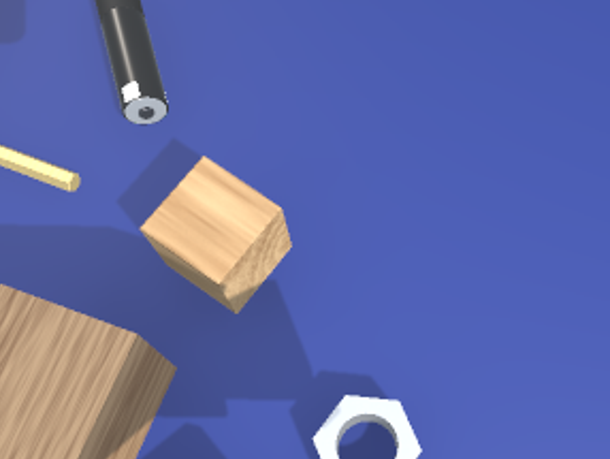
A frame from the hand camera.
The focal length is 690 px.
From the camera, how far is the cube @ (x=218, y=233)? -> 7.6 inches
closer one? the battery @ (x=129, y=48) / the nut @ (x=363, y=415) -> the nut
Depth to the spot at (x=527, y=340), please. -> 7.8 inches
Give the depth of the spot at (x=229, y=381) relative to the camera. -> 8.0 inches
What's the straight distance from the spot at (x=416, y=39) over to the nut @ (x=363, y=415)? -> 5.3 inches
